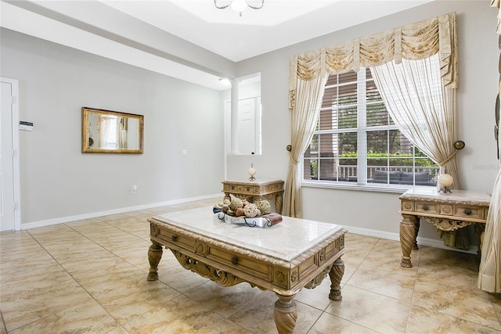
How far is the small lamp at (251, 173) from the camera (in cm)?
379.5
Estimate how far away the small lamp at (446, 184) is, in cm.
243.9
